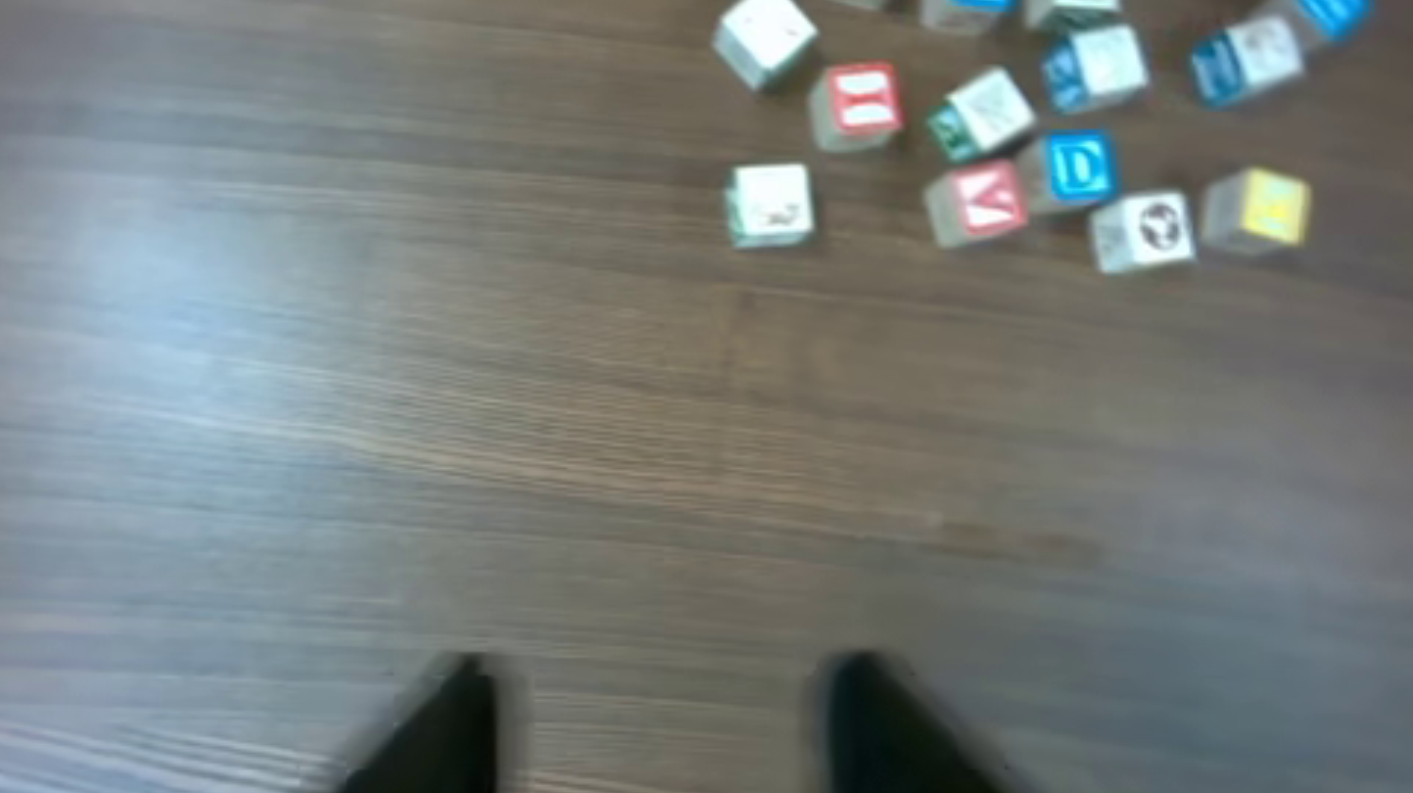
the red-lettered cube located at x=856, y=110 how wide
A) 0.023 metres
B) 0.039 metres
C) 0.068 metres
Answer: B
